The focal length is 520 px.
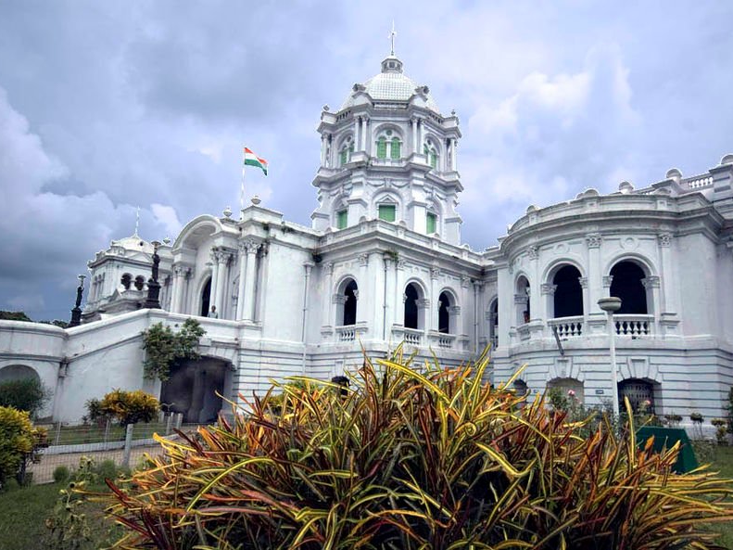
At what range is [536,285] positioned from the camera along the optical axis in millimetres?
21597

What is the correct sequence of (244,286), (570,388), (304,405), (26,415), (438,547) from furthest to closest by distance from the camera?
1. (244,286)
2. (570,388)
3. (26,415)
4. (304,405)
5. (438,547)

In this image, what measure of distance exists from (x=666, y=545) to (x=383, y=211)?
104 ft

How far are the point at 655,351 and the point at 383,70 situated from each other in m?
28.5

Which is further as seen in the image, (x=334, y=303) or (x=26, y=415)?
(x=334, y=303)

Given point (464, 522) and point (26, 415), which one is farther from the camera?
point (26, 415)

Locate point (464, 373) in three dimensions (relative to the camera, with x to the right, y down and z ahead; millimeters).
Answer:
(599, 599, 3197)

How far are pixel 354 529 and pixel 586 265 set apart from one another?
20009mm

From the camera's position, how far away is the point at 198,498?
8.15 ft

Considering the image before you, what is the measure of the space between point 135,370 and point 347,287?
11.3 m

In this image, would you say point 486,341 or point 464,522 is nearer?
point 464,522

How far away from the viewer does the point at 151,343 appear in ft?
71.0

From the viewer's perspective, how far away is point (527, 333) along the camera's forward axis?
869 inches

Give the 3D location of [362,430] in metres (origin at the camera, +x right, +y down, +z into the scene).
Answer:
(-0.02, 0.84, 2.84)

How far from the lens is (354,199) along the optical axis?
33.1 m

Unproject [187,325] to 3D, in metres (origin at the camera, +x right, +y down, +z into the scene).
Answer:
(-7.90, 2.21, 23.10)

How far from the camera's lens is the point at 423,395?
3001mm

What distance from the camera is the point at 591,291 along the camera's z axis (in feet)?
66.0

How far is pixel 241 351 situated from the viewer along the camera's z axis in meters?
24.8

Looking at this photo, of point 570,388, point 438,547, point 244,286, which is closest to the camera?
point 438,547

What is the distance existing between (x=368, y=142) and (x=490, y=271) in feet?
38.4

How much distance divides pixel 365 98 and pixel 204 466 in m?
33.9

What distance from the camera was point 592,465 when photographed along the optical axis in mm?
2697
